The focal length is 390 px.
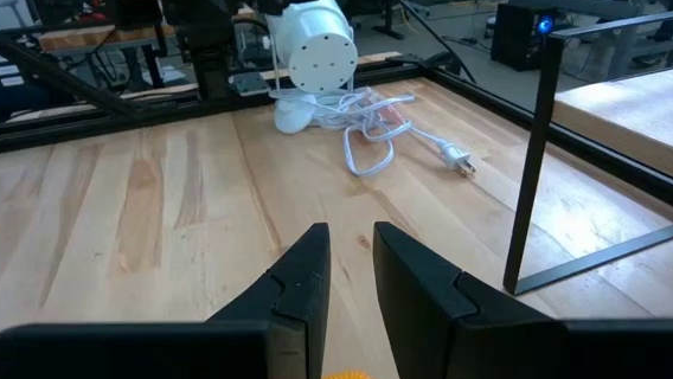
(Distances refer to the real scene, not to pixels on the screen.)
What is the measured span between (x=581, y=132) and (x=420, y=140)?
29.5 cm

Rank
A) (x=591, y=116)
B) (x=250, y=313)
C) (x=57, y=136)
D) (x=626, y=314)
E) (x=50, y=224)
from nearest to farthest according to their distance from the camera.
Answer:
1. (x=250, y=313)
2. (x=591, y=116)
3. (x=626, y=314)
4. (x=50, y=224)
5. (x=57, y=136)

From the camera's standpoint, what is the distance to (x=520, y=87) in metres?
2.883

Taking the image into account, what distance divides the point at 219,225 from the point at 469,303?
33.2 centimetres

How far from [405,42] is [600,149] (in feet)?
12.029

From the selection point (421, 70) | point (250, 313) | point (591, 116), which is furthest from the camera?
point (421, 70)

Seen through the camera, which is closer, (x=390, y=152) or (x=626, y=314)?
(x=626, y=314)

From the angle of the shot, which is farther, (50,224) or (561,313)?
(50,224)

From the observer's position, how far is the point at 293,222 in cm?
36.9

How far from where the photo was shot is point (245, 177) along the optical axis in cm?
43.9

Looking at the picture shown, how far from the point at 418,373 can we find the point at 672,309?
0.290 m

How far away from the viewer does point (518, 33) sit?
3.136m

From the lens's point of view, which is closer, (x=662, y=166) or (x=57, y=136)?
(x=662, y=166)

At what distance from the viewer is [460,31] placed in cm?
411.3

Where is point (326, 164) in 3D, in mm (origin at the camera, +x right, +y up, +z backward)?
(-12, 30, -456)

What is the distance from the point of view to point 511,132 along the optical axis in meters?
0.498

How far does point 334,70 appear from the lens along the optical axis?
19.63 inches

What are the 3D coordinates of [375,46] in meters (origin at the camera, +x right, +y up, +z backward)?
(0.370, 1.385, -3.740)

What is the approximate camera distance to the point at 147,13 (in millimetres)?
305

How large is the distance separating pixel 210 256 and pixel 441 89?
472 millimetres

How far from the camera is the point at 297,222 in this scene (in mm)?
369

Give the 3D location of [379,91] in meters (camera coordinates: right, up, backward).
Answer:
(0.071, 0.163, -0.648)

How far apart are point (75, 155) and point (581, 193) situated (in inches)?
23.93
